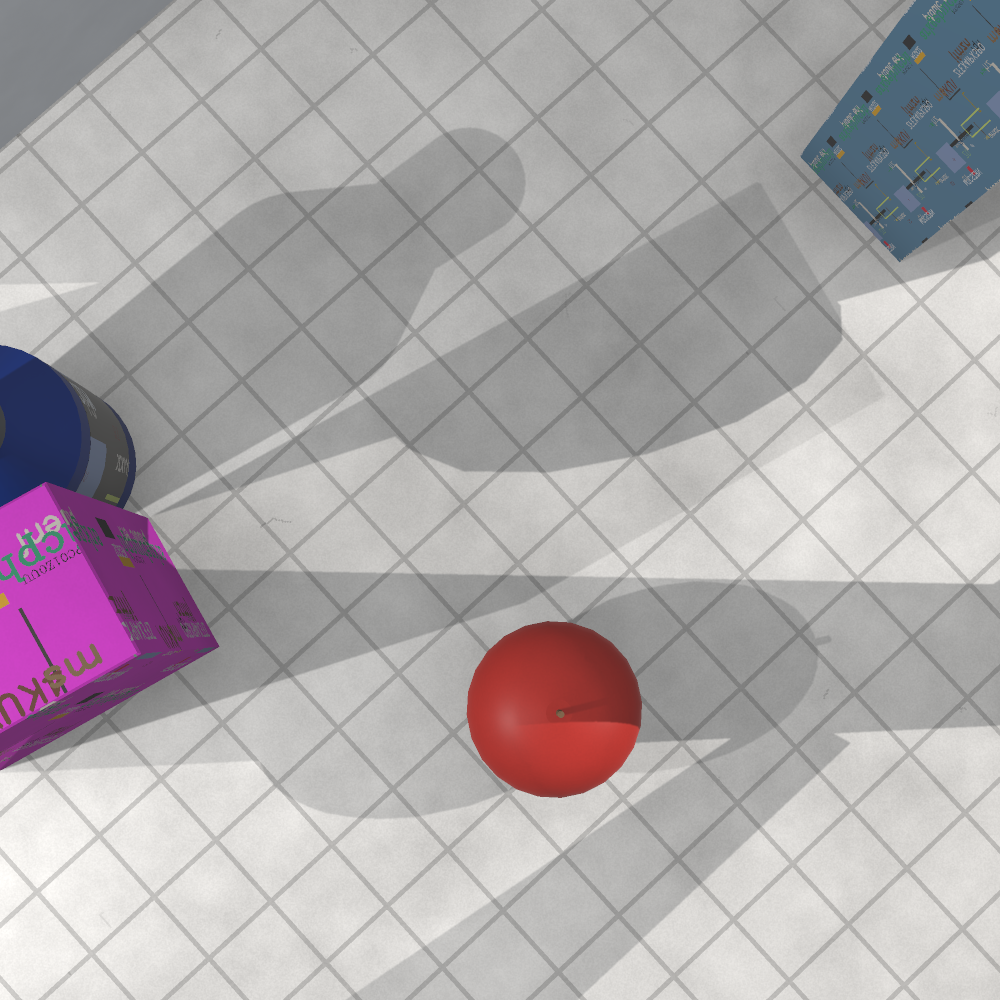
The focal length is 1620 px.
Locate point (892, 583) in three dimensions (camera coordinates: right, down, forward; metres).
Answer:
(0.162, 0.034, 0.670)

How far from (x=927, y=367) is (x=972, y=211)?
0.227ft

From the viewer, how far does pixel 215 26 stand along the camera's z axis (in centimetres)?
68.0

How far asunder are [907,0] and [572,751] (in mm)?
349

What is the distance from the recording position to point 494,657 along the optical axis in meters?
0.617

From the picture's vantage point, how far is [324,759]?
2.157 ft

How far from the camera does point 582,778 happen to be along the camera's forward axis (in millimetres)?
608

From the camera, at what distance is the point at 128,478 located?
651 mm

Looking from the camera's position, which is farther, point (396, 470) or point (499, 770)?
point (396, 470)

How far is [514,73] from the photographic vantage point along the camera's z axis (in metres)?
0.682

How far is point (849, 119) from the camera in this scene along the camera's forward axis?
61.6 cm

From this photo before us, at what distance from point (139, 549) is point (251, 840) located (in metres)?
0.136

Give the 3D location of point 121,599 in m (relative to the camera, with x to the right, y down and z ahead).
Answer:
(-0.119, 0.031, 0.510)

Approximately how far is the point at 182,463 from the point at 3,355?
11.6cm

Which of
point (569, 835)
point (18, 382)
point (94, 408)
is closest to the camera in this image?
point (18, 382)

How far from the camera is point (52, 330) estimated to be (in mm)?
668

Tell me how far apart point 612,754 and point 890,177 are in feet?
0.804

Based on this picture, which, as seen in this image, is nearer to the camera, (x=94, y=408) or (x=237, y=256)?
(x=94, y=408)

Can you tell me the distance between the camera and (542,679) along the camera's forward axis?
0.602 meters

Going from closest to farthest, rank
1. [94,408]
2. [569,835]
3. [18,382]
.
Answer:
[18,382], [94,408], [569,835]

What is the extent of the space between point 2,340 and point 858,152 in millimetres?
352

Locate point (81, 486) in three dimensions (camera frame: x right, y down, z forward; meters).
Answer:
(-0.150, -0.005, 0.583)
